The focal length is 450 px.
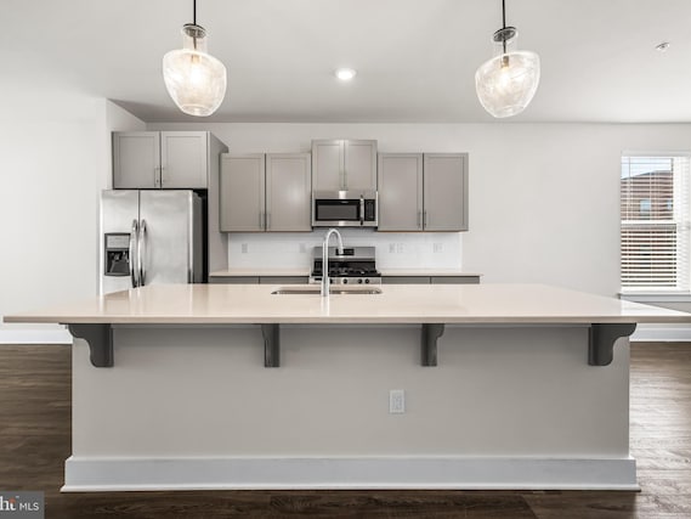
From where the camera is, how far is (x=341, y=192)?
14.8ft

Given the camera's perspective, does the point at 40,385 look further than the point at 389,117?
No

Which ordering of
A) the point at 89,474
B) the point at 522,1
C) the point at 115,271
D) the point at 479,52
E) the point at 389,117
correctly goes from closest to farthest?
the point at 89,474 → the point at 522,1 → the point at 479,52 → the point at 115,271 → the point at 389,117

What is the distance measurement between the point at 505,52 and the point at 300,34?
4.94 feet

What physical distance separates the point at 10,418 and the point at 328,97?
3485 mm

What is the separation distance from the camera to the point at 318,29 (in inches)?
115

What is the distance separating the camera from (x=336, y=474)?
2.05m

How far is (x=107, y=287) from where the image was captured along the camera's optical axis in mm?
4008

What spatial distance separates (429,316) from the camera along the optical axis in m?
1.66

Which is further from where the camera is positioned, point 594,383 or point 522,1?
point 522,1

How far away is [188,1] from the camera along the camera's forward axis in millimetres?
2588

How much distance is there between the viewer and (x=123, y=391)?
2062 millimetres

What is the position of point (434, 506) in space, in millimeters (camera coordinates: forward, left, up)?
(1904, -379, -1054)

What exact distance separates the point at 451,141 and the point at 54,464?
178 inches

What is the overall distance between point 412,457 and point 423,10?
8.20 feet

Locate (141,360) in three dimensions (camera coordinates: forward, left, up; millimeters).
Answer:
(2059, 939, -464)

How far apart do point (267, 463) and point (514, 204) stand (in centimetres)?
409

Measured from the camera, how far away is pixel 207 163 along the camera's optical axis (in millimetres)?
4357

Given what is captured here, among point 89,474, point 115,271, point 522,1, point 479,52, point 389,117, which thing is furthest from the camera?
point 389,117

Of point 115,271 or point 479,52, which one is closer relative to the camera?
point 479,52

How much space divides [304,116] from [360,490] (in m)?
3.75

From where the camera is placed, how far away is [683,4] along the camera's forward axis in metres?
2.61

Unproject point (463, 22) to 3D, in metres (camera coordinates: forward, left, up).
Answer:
(2.84, -0.75, 1.51)
